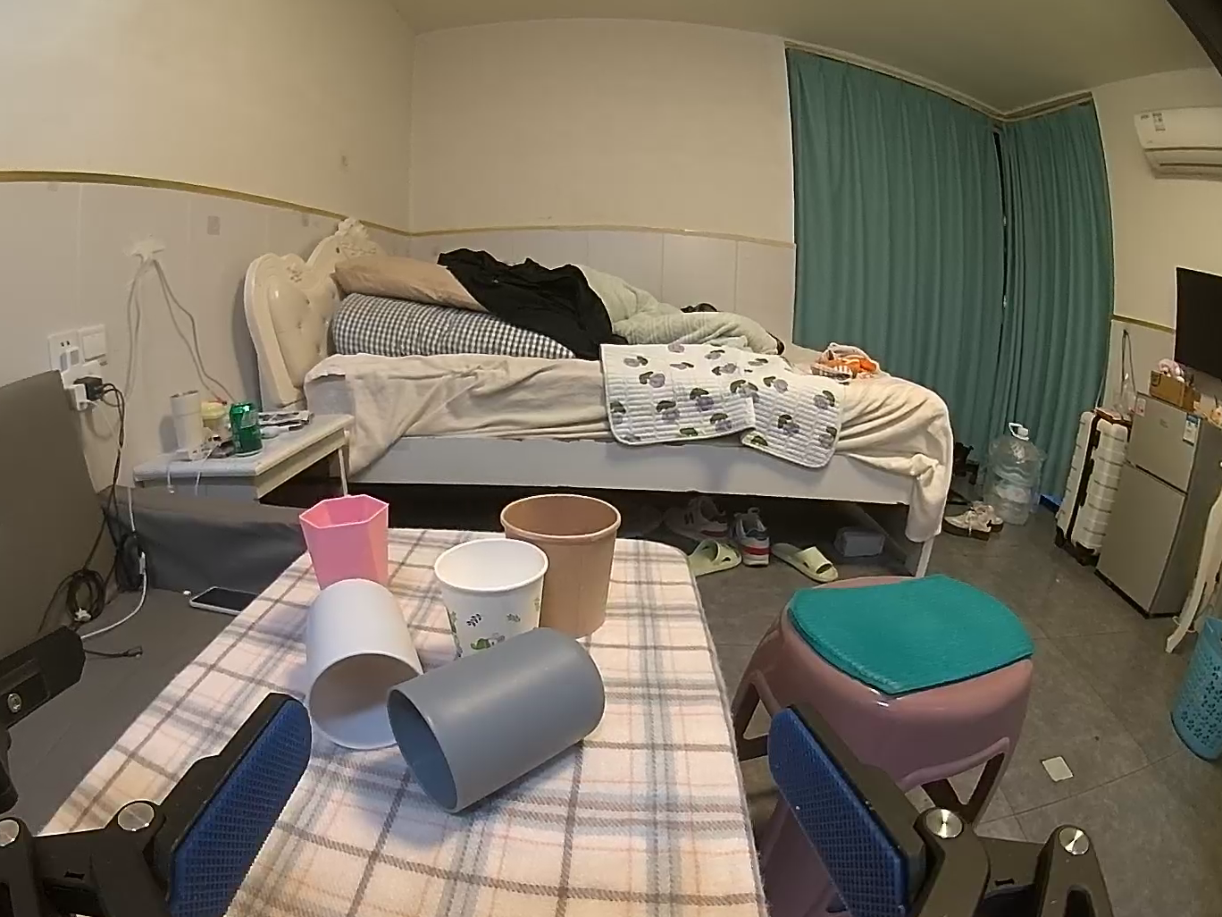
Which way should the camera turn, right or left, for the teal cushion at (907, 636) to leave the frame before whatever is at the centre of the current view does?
left
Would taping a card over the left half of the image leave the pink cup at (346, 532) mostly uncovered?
no
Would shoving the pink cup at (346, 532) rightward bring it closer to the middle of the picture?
yes
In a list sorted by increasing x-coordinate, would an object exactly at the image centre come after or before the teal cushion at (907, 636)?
before
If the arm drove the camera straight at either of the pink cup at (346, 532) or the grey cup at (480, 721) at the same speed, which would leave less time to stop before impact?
the grey cup
